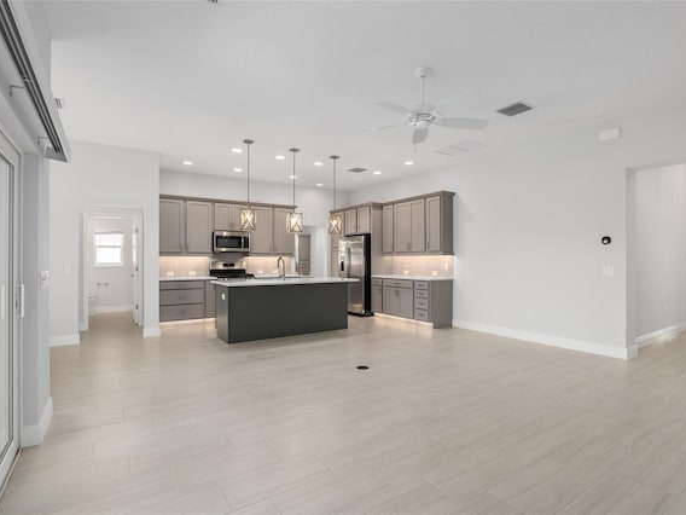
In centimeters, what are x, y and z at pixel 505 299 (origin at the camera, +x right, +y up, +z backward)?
(269, -69, -650)

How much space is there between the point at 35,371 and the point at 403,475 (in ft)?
8.50

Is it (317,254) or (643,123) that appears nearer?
(643,123)

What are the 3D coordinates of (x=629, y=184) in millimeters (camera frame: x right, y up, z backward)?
(3693, 941, -5048)

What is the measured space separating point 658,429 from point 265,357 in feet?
13.1

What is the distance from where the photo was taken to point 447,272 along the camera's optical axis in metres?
7.63

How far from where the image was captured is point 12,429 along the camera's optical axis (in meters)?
2.58

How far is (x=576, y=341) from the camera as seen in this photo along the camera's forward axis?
5.50 meters

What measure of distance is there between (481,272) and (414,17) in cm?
490

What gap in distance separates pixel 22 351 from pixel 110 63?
8.53ft

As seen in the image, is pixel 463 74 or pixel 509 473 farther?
pixel 463 74

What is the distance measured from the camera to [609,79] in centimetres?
393

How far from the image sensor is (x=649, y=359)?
4.97m

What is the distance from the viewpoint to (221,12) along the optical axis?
287 centimetres

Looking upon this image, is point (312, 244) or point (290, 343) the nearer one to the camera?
point (290, 343)

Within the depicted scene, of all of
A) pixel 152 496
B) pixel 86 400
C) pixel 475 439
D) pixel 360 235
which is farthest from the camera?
pixel 360 235

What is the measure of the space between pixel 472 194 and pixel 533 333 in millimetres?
2598

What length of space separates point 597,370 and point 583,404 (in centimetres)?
128

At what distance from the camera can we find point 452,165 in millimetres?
7465

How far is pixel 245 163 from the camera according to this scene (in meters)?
7.43

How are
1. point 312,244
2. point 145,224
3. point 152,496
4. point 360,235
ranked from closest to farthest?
point 152,496 → point 145,224 → point 360,235 → point 312,244

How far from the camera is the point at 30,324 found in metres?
2.73

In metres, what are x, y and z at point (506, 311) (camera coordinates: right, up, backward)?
(2.70, -0.89, -6.47)
